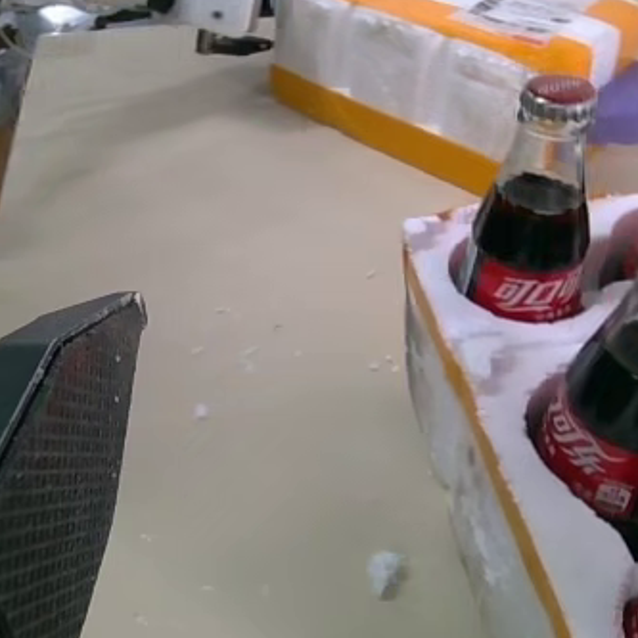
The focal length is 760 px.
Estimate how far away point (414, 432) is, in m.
0.392
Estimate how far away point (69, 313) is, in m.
0.089
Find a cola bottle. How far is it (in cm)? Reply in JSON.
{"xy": [516, 269], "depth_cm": 29.9}
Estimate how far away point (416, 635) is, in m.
0.313
